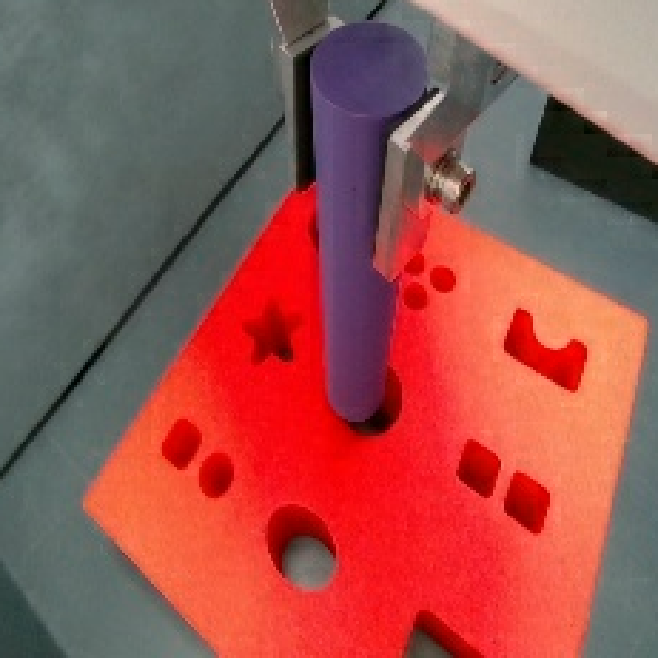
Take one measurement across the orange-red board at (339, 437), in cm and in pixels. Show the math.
Physical span ≈ 24.6 cm
Edge pixels: (151, 398), (613, 496)
Span in the image = √((613 − 151)² + (496 − 398)²) = 472 px
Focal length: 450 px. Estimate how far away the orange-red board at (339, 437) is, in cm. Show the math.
Distance from the camera = focal length × physical span / span in the image = 450 × 24.6 / 472 = 23.5 cm
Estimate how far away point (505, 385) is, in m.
0.244
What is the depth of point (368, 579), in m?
0.207
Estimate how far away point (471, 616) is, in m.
0.198
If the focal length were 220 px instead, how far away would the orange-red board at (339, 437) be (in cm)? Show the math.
Distance from the camera = focal length × physical span / span in the image = 220 × 24.6 / 472 = 11.5 cm
